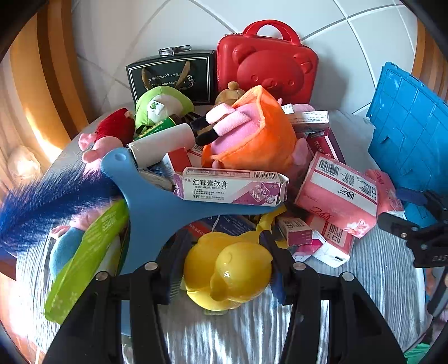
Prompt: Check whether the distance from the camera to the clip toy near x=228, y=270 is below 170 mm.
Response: Yes.

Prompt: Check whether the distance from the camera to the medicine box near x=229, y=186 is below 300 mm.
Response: Yes.

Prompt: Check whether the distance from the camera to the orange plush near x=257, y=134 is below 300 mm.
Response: Yes.

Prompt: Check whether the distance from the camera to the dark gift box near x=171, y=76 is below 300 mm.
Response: No.

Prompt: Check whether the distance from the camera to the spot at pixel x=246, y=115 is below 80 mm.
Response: No.

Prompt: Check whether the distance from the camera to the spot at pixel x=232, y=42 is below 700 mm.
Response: Yes.

